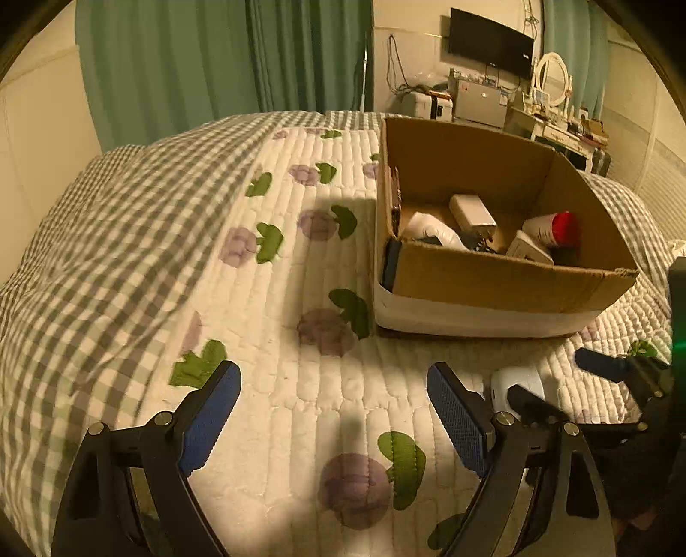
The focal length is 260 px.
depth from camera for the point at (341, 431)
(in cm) It's about 14.3 cm away.
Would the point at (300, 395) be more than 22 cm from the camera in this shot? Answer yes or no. No.
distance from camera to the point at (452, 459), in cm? Around 13.1 cm.
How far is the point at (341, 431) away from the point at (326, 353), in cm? Approximately 5.5 cm.
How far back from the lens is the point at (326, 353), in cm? I'd estimate 17.9 cm.
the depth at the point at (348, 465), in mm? Depth: 128 mm.
